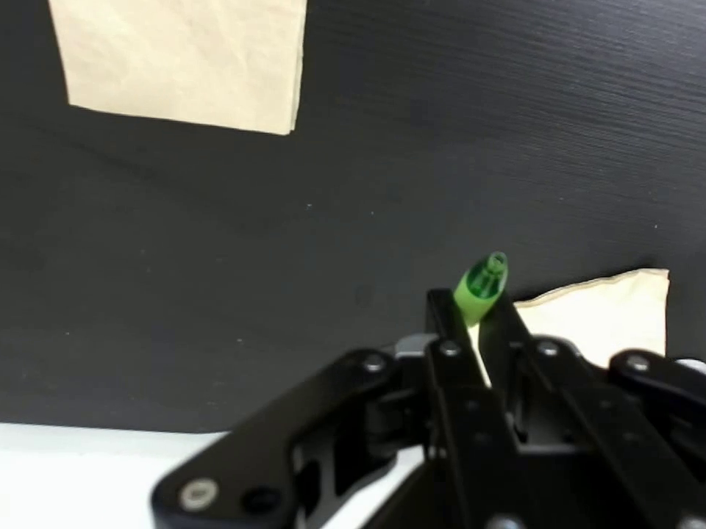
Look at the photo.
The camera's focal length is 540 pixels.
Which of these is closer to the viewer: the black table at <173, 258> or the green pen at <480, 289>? The green pen is the nearer one.
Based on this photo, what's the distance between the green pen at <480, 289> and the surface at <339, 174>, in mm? Straight line: 159 mm.
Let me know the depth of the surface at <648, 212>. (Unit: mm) About 327 mm from the camera.
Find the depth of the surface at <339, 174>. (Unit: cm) Maybe 29.5 cm.
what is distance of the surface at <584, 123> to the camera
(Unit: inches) Approximately 11.3 in.
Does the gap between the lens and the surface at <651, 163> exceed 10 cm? yes
